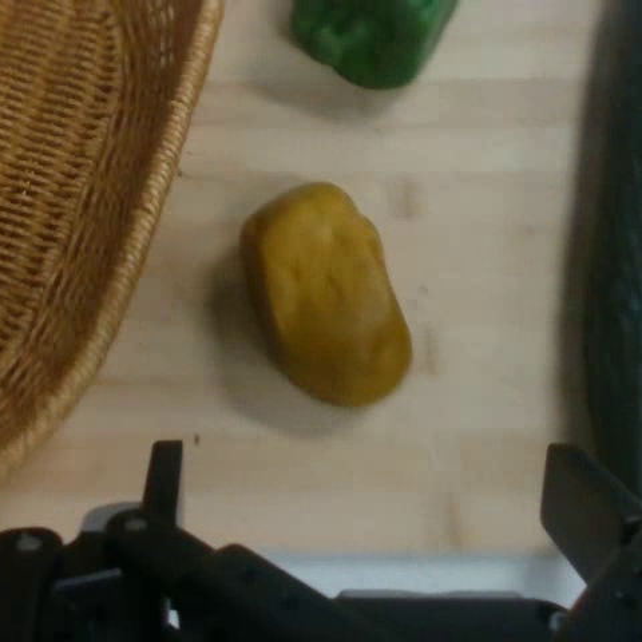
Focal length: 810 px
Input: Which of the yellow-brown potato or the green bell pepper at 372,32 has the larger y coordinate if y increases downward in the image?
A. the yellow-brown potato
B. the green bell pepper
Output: A. the yellow-brown potato
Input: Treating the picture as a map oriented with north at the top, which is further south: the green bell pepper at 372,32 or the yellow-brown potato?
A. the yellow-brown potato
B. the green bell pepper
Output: A. the yellow-brown potato
